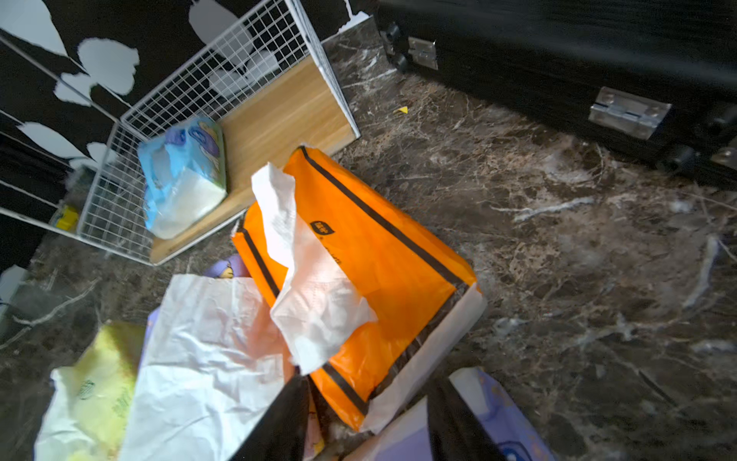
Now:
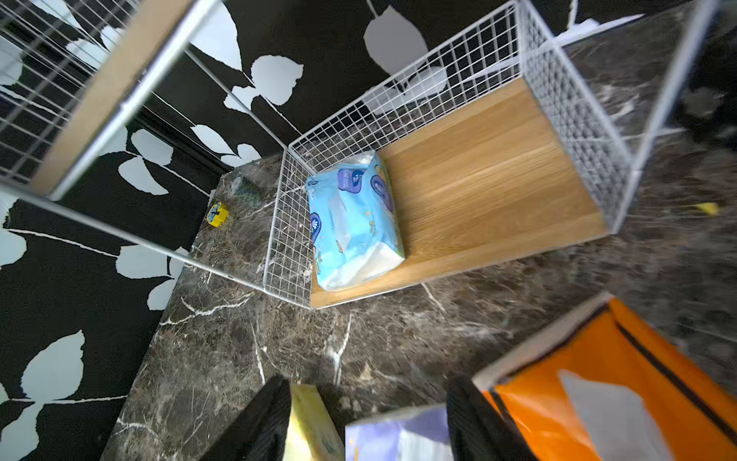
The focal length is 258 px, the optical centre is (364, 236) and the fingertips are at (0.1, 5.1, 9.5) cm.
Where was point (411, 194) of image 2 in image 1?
[239, 146]
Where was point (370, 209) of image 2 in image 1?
[188, 152]
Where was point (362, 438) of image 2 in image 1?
[155, 314]
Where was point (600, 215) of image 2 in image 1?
[348, 125]
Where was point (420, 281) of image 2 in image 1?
[242, 207]
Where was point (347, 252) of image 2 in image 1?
[165, 187]
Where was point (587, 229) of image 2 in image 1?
[341, 135]
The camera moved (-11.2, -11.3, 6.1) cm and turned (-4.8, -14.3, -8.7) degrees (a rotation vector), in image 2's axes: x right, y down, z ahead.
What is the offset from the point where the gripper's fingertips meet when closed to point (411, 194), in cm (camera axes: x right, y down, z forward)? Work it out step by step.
Match in image 1: (239, 146)
Lens distortion: small
Without the rotation = (239, 146) rotated by (4.8, 14.3, 8.7) degrees = (324, 116)
Disparity in x = 324 - 411 = -87 px
Pixels from centre = 324 - 364 = -40 px
Depth = (focal length * move right - pixels from centre * move ahead) / disparity = (258 * (-11.2) - (-40) * 6.1) / (-87) = (-2889.6 - (-244)) / (-87) = -2645.6 / (-87) = 30.4 cm
Right of the camera ≈ 5.5 cm
Down from the camera ≈ -4.6 cm
Offset = (right, down, depth) - fingertips = (5.5, -4.6, 30.4) - (0.1, 5.1, 9.5) = (5.4, -9.7, 20.9) cm
If I closed now, would that point be between the fingertips? no
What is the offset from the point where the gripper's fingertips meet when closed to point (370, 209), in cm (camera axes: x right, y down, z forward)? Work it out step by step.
Match in image 1: (188, 152)
Lens distortion: small
Without the rotation = (188, 152) rotated by (4.8, 14.3, 8.7) degrees = (280, 120)
Disparity in x = 280 - 370 = -90 px
Pixels from centre = 280 - 364 = -84 px
Depth = (focal length * move right - pixels from centre * move ahead) / disparity = (258 * (-11.2) - (-84) * 6.1) / (-90) = (-2889.6 - (-512.4)) / (-90) = -2377.2 / (-90) = 26.4 cm
Right of the camera ≈ 0.6 cm
Down from the camera ≈ -2.6 cm
Offset = (right, down, depth) - fingertips = (0.6, -2.6, 26.4) - (0.1, 5.1, 9.5) = (0.5, -7.7, 16.9) cm
If I closed now, would that point be between the fingertips? no
